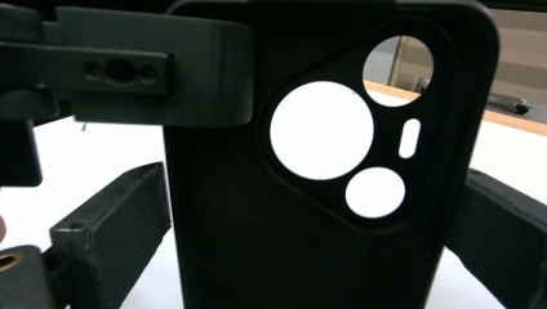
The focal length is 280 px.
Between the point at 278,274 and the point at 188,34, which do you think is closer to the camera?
the point at 188,34

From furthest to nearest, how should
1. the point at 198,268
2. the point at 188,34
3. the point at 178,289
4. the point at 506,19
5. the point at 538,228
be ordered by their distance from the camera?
the point at 506,19 > the point at 178,289 > the point at 198,268 > the point at 538,228 > the point at 188,34

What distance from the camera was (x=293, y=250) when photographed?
2.92 inches

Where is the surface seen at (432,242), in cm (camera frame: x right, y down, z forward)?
(4.8, 2.6, 8.3)

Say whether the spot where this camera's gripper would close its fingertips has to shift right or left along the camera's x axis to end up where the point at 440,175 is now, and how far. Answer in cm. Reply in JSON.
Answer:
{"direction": "right", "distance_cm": 3.2}

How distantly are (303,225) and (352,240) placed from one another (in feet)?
0.043

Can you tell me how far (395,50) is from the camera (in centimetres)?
136.9

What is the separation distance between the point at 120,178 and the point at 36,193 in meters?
0.239

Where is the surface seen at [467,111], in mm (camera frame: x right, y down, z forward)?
(39, -9, 56)

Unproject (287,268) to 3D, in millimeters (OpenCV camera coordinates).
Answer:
(4, 33, 80)

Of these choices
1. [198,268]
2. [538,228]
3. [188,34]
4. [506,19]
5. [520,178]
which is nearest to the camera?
[188,34]

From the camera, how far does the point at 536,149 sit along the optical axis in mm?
328

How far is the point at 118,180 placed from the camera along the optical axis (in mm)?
91

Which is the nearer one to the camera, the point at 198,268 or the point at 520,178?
the point at 198,268

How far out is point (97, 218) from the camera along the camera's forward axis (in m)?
0.071

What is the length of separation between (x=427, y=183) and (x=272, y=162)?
4.2 cm

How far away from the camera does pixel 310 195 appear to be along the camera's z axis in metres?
0.070

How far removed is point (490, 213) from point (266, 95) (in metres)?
0.073

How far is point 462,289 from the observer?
7.38 inches

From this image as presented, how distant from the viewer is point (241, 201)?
0.071 m

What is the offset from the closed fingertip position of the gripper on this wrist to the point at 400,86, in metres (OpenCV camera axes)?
(0.707, -0.384, 1.452)

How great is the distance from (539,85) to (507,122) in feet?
3.358

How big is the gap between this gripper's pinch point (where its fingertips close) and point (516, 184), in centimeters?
28.6

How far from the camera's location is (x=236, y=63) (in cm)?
5.4

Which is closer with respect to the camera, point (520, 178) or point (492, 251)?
point (492, 251)

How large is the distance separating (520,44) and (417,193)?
1441 mm

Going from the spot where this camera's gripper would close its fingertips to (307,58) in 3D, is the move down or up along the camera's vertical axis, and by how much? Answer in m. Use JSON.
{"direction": "up", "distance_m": 0.027}
